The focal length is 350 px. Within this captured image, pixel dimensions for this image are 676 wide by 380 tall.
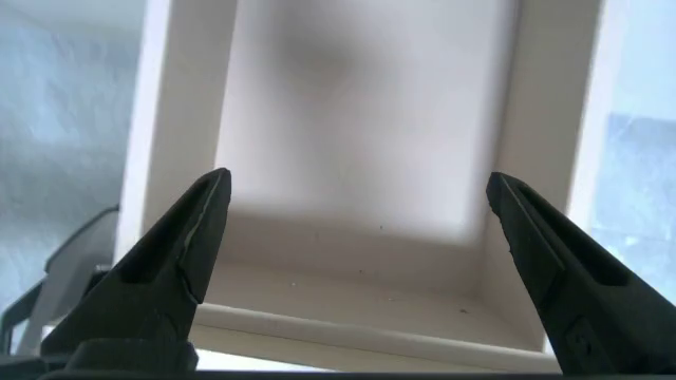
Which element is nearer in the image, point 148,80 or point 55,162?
point 148,80

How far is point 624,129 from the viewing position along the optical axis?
0.765 metres

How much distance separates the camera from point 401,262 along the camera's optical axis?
0.368 m

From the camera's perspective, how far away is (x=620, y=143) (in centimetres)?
76.6

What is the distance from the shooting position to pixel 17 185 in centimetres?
75.8

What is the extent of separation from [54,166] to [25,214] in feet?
0.417

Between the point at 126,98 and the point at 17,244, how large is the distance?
40.9 centimetres

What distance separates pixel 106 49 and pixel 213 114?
584mm

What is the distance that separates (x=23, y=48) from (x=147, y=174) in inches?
30.76

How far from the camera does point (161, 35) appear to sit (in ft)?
0.893

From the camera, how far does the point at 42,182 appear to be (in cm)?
75.7

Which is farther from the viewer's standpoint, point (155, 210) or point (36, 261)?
point (36, 261)

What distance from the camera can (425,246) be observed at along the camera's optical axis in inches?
14.66

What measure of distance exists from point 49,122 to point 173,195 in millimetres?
674

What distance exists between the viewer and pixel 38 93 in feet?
2.479

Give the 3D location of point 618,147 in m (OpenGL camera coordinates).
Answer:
(0.634, 0.090, -0.767)

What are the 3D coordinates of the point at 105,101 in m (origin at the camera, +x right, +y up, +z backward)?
(-0.513, 0.189, -0.756)

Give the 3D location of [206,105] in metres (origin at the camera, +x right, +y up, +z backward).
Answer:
(-0.135, 0.085, -0.355)

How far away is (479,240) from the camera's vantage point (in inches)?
15.06

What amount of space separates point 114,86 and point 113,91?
0.012m

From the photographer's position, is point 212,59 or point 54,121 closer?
point 212,59
